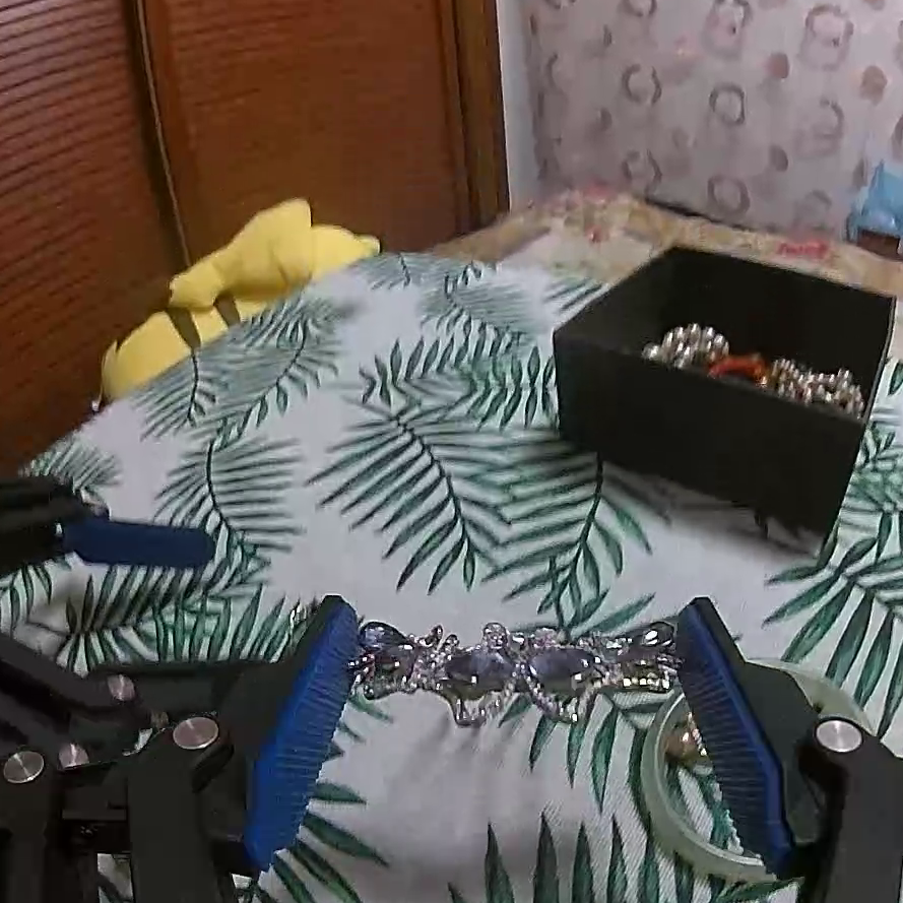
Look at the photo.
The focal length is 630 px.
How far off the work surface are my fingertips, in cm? 6.6
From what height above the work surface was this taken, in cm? 17.5
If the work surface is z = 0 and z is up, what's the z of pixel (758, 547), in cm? 0.0
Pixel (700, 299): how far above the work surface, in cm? 3.0
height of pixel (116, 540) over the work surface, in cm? 4.0
